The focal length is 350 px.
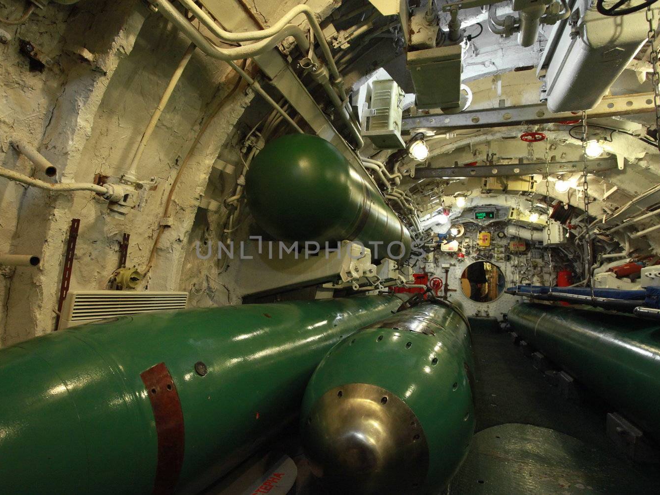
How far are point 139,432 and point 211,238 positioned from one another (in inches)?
91.1

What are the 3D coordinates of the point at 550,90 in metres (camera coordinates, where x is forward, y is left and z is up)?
(3.40, -2.04, 1.45)

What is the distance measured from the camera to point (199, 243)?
3229mm

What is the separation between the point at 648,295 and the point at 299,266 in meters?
2.77

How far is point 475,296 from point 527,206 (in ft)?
13.0

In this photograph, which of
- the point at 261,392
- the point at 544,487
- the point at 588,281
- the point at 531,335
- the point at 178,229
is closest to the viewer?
the point at 261,392

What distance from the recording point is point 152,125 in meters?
2.20

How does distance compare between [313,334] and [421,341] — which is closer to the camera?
[421,341]

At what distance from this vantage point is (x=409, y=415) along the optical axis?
58.1 inches

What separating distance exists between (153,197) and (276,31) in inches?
56.8

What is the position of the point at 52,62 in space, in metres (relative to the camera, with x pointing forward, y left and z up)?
(1.84, 1.53, 1.01)

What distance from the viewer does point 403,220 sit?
9937 millimetres

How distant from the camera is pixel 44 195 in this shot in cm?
181

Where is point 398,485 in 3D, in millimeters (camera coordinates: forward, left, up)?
(1407, -267, -938)

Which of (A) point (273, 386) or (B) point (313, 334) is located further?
(B) point (313, 334)

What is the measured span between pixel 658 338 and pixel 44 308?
151 inches

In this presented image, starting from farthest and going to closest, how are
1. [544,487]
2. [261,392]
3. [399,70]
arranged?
[399,70]
[544,487]
[261,392]

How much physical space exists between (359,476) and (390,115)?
165 inches

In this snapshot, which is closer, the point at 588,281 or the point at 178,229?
the point at 178,229

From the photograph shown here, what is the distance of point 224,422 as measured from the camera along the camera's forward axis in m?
1.51

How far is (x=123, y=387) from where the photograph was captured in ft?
4.00

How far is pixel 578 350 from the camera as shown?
3.49m

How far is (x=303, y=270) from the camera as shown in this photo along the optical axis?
3718mm
